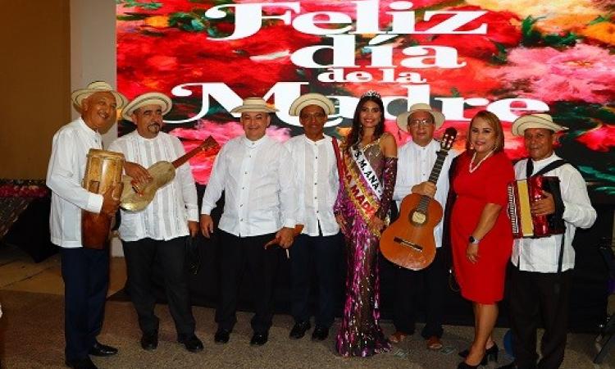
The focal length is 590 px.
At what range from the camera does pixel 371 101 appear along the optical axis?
3.62 metres

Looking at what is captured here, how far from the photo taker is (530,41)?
5.11 meters

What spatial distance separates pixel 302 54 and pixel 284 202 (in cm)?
210

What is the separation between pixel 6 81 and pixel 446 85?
5.54 meters

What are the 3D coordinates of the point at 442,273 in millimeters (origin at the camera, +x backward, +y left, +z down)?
(-3914, -898, 592)

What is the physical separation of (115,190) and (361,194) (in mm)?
1458

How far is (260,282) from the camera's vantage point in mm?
3904

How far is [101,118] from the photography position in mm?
3393

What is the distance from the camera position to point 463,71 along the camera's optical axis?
524cm

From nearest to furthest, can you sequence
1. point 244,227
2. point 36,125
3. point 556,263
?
point 556,263
point 244,227
point 36,125

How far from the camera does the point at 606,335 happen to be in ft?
12.8

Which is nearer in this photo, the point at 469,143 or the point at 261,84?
the point at 469,143

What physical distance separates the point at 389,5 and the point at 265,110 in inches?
83.9

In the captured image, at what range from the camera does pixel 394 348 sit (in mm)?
3906

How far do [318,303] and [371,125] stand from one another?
1.31 m

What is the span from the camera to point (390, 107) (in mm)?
5414

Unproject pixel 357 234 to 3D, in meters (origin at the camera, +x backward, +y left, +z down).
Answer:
(-3.69, -0.31, 0.32)

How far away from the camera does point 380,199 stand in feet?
11.9

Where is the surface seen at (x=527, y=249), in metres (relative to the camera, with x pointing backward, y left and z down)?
(-3.22, -1.21, 0.36)

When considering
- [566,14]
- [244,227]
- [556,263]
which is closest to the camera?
[556,263]

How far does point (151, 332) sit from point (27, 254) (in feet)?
11.3

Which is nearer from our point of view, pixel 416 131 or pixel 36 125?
pixel 416 131

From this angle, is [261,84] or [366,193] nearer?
[366,193]
